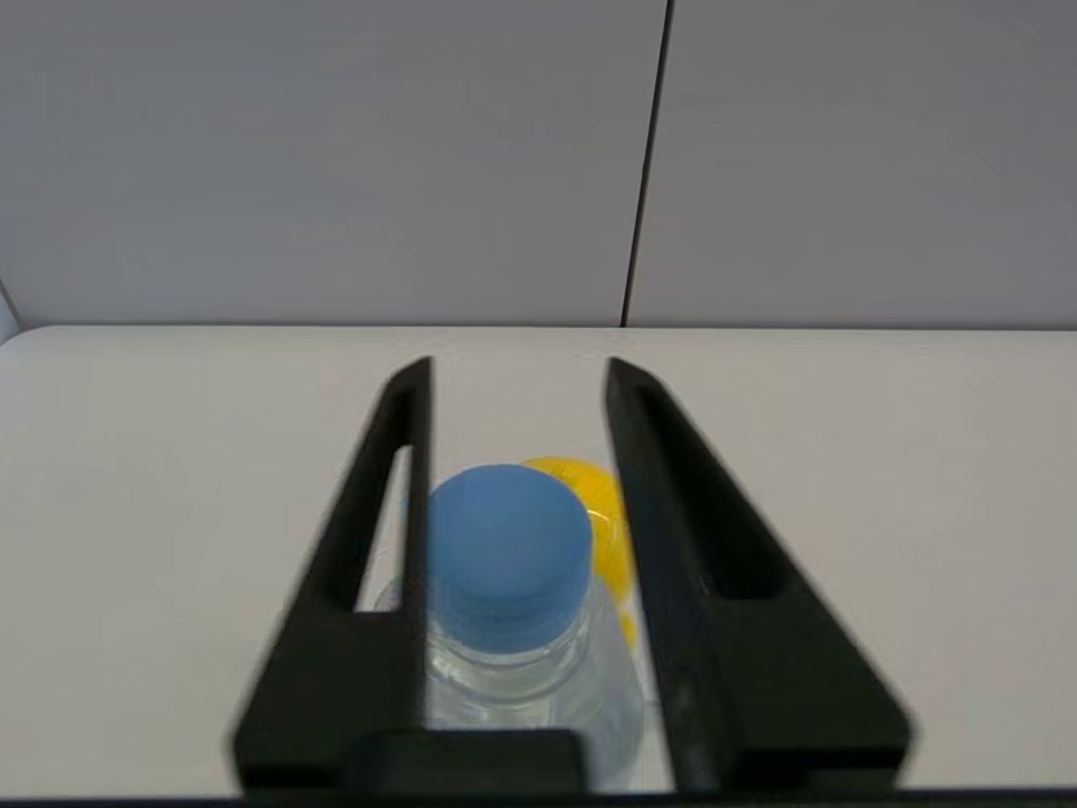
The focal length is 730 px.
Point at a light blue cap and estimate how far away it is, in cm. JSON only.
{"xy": [509, 525], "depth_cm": 13.3}
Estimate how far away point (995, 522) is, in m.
0.35
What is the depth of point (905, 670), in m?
0.30
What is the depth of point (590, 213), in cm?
42.5
